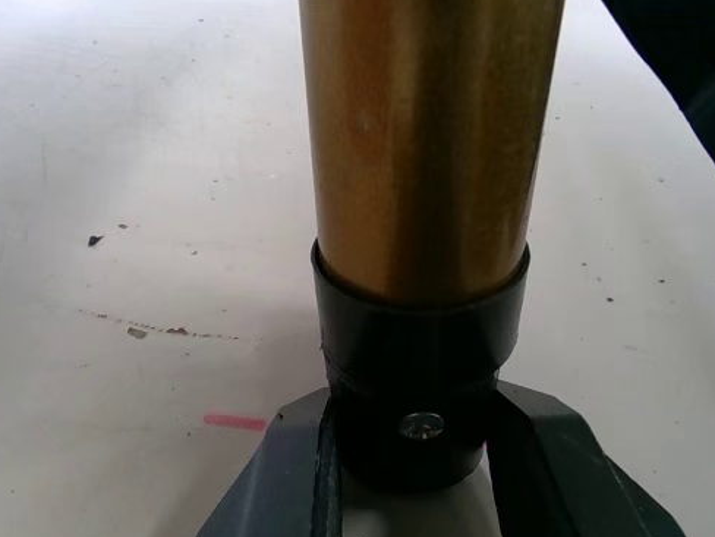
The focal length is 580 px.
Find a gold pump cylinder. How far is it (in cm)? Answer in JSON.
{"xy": [430, 81], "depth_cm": 5.5}
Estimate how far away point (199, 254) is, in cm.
14.1
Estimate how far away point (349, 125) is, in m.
0.060
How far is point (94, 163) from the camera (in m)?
0.166
